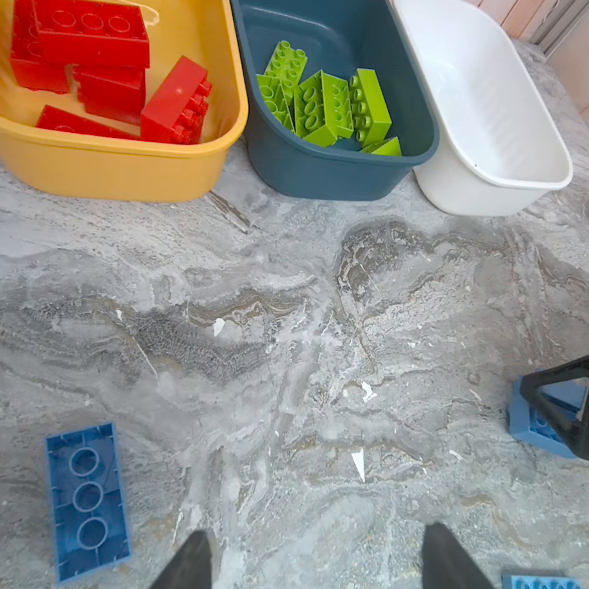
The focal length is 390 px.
Q: How much reach is still needed along the approach axis to get level with the upturned blue lego @ (88, 504)?
A: 0.071 metres.
Q: Which way is the upturned blue lego @ (88, 504) from the gripper, left or right?
A: Left.
